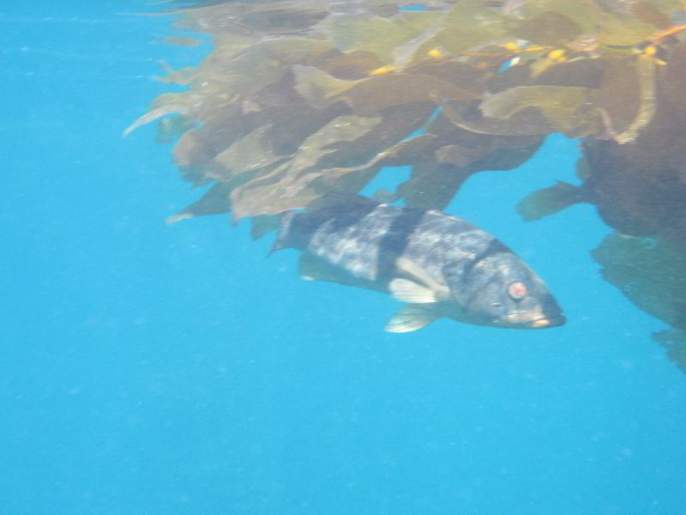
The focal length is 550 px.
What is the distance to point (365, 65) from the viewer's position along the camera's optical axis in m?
4.45

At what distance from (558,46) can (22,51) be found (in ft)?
48.8

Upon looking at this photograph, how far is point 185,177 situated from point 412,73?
297 centimetres

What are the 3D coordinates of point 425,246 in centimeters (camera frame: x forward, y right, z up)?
(426, 64, 8)

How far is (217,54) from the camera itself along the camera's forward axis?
711cm

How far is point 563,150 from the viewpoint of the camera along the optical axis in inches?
839

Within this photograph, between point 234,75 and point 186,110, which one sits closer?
point 234,75

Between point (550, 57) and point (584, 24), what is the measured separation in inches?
16.4

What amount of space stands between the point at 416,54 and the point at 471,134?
2.43 feet

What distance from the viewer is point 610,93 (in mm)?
3531

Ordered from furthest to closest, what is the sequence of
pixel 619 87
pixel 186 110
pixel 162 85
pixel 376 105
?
1. pixel 162 85
2. pixel 186 110
3. pixel 376 105
4. pixel 619 87

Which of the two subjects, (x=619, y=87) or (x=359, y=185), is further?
(x=359, y=185)

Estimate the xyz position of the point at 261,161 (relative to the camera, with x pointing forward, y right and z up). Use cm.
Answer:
(496, -74, 86)

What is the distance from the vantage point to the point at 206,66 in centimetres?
650

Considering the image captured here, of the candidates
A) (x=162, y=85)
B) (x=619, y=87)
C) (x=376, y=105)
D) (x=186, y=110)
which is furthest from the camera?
(x=162, y=85)

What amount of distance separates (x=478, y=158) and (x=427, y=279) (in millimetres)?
1074

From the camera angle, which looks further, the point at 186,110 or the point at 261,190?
the point at 186,110

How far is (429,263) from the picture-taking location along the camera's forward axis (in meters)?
4.17

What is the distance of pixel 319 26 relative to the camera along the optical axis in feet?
13.6

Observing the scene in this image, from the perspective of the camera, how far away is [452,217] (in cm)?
443

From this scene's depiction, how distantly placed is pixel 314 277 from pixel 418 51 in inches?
81.1

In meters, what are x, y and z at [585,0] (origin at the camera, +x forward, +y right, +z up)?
(3.28, 1.45, 1.53)

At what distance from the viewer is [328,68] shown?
4.66 metres
